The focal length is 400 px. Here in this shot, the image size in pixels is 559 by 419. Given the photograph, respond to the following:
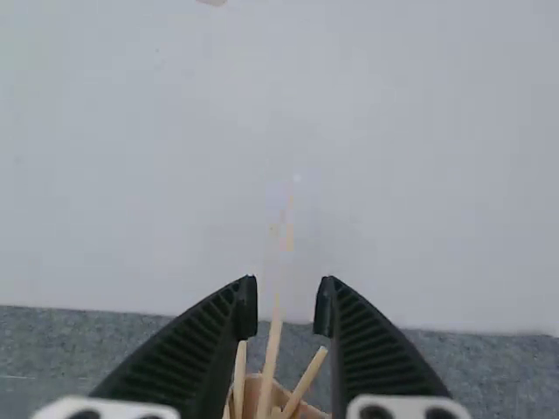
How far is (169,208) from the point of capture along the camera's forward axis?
1.282 feet

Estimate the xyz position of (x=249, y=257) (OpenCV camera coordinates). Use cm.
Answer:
(-2.8, 5.6, 43.1)

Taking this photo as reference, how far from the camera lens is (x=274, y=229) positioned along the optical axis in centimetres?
41.4

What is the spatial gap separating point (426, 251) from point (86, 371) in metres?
0.367

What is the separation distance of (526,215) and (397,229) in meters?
0.138

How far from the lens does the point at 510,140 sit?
380mm

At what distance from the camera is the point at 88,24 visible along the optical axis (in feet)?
0.968

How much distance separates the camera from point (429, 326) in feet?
1.627

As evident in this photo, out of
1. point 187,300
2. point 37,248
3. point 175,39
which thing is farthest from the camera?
point 187,300

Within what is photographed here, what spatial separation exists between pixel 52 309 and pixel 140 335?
0.102 m

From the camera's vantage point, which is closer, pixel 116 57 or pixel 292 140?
pixel 116 57

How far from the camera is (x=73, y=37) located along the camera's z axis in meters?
0.299

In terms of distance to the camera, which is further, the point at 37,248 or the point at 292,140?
the point at 37,248

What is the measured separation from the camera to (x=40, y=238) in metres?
0.398

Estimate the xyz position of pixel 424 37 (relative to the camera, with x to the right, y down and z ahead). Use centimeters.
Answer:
(12.1, -13.7, 32.4)

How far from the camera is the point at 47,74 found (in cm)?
31.2

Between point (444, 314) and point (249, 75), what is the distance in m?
0.369
